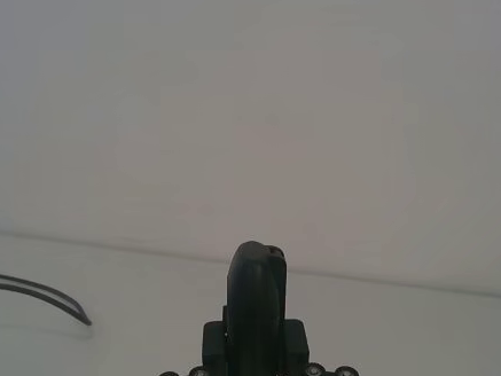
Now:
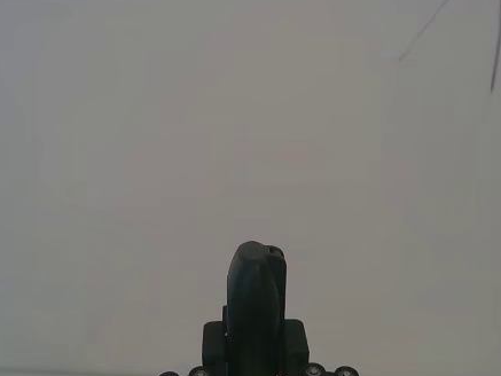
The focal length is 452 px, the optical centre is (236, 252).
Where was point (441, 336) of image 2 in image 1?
[406, 230]
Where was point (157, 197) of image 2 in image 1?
[138, 26]
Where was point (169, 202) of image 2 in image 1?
[151, 34]
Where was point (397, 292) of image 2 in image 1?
[375, 178]
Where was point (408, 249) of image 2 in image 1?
[398, 131]
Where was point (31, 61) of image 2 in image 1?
out of view
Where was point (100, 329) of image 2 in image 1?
[41, 180]
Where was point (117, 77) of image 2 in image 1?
out of view
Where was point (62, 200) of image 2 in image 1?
[20, 10]
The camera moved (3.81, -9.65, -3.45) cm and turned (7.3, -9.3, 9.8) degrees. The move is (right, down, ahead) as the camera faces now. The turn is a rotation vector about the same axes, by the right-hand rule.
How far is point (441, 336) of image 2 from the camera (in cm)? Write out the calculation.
Same point in image 1: (406, 230)
Lens distortion: small
With the camera's turn undone = (406, 230) rotated by (-7.3, 9.3, -9.8) degrees = (493, 251)
Shift in y = 251 - 336 = -85 px
Pixels from centre = 251 - 252 = -1 px
Depth = (focal length × move down - pixels from centre × move ahead) / shift = (452 × (-9.65) - (-1) × (-3.45)) / (-85) = (-4361.8 - 3.45) / (-85) = -4365.25 / (-85) = 51.4 cm
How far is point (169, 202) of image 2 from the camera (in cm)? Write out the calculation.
Same point in image 1: (151, 34)
Lens distortion: small
With the camera's turn undone = (151, 34) rotated by (-7.3, 9.3, -9.8) degrees = (199, 115)
Shift in y = 115 - 202 = -87 px
Pixels from centre = 115 - 252 = -137 px
Depth = (focal length × move down - pixels from centre × move ahead) / shift = (452 × (-9.65) - (-137) × (-3.45)) / (-87) = (-4361.8 - 472.65) / (-87) = -4834.45 / (-87) = 55.6 cm
